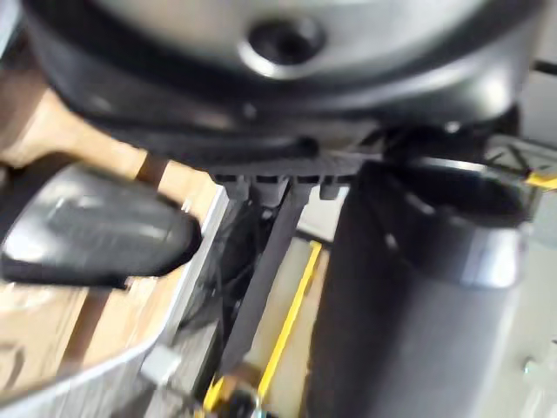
**Question:** How far is it from the spot at pixel (314, 357) over to the spot at pixel (341, 115)? In mm, please. Roughly is fine.
**Answer:** 61 mm.

**Question:** What's the distance to the spot at pixel (178, 266) from the camera position? In mm, please. Roughly is fine.
**Answer:** 472 mm.

**Question:** How far apart are the spot at pixel (307, 30) and the spot at pixel (419, 344) in real space, point to point? In mm, please. Roughly is fine.
**Answer:** 54 mm.

**Question:** Estimate, in the real 3D scene, the distance from the spot at pixel (178, 266) to the spot at pixel (138, 198). In mm, please. Roughly is fine.
**Answer:** 182 mm.

